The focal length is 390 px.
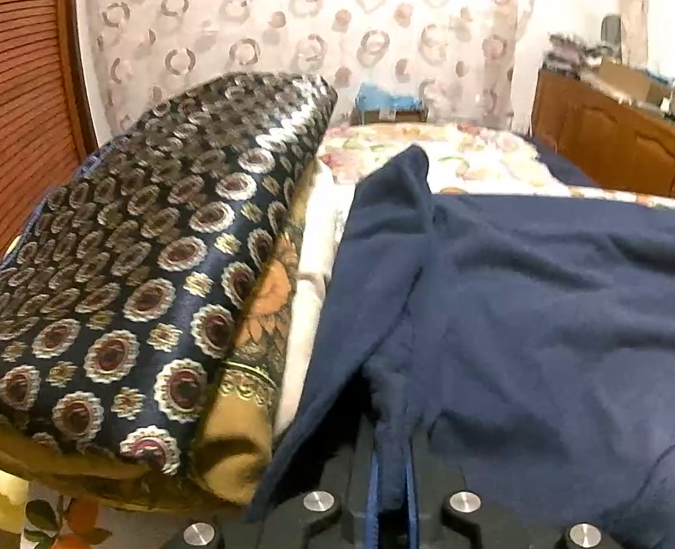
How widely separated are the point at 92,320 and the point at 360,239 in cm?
14.5

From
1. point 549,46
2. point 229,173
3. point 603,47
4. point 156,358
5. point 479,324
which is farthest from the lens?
point 549,46

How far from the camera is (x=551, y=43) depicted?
1.582m

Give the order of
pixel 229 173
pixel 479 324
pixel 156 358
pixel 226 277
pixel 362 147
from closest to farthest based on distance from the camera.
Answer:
pixel 156 358 → pixel 226 277 → pixel 229 173 → pixel 479 324 → pixel 362 147

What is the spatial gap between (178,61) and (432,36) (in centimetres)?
121.4

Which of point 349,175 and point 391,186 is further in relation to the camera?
point 349,175

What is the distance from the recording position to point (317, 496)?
75 mm

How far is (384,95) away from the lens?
5.870 feet

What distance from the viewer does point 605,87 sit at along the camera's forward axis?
4.271 feet

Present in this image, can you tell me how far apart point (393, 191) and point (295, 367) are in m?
0.133

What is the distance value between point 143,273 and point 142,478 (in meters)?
0.065

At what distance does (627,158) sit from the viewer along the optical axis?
4.098 ft

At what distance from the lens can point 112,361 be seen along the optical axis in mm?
85

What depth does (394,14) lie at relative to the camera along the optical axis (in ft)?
5.127

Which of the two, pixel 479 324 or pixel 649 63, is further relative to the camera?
pixel 649 63

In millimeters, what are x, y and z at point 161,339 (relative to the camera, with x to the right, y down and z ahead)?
(-44, 15, 89)

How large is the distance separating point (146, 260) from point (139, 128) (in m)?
0.195

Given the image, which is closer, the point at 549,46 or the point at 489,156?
the point at 489,156

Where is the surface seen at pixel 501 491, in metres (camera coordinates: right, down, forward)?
(0.057, 0.076, 0.113)

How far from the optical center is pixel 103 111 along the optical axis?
162.6 centimetres

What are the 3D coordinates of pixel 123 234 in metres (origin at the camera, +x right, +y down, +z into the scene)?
(-0.083, -0.018, 0.134)

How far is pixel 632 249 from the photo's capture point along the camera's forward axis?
0.214m

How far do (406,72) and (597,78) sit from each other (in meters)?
0.926
